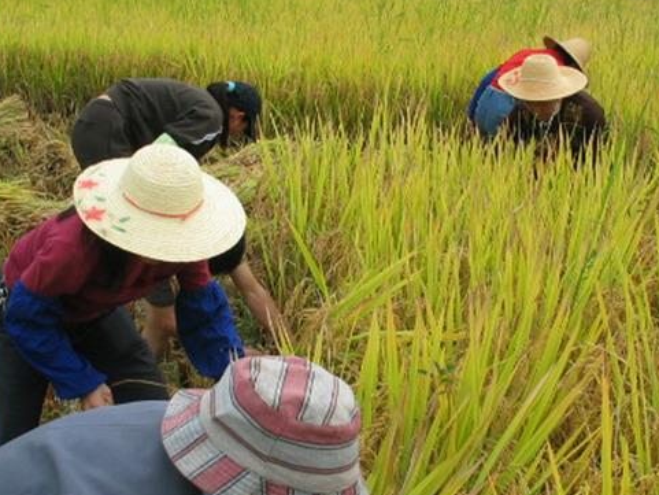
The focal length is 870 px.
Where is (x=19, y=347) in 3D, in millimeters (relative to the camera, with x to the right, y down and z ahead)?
(-665, 215, 1875)

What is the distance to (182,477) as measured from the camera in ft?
3.69

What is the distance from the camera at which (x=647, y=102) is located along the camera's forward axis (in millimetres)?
3897

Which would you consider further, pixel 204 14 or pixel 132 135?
pixel 204 14

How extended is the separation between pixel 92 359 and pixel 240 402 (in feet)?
4.05

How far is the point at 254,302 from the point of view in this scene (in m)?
2.46

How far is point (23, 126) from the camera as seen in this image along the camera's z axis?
4509 mm

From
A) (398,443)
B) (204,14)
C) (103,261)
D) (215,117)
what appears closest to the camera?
(398,443)

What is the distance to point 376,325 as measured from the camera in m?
1.65

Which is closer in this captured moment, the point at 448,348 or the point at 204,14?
the point at 448,348

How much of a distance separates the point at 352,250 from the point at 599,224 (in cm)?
71

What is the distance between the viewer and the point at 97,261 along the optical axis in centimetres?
183

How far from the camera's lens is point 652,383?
155 cm

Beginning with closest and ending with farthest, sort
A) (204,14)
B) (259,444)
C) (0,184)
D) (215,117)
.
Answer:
(259,444)
(215,117)
(0,184)
(204,14)

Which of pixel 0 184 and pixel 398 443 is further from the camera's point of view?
pixel 0 184

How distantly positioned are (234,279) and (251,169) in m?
1.30

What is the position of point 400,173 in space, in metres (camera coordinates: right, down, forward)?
(0.23, -0.24, 2.86)

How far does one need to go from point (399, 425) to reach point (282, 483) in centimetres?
54

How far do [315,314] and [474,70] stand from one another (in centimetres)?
290

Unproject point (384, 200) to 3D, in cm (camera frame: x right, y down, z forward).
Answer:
(16, -14, 255)

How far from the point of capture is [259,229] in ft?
9.90

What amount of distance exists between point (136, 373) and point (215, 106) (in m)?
1.18

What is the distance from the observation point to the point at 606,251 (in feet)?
6.59
